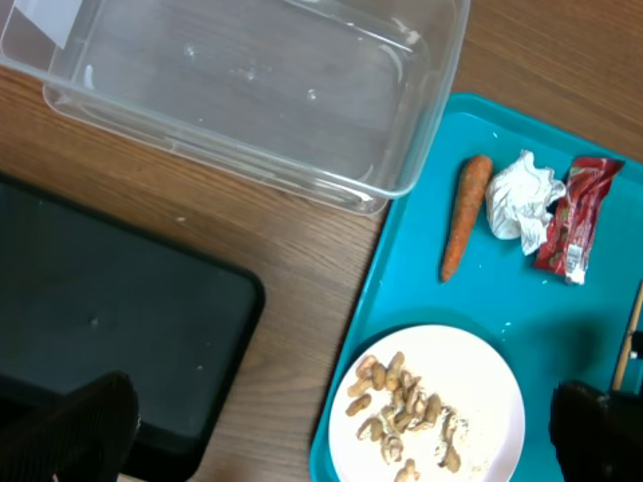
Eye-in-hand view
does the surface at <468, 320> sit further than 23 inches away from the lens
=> no
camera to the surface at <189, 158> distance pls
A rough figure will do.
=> 16 inches
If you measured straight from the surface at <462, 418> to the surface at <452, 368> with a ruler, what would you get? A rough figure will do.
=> 2 inches
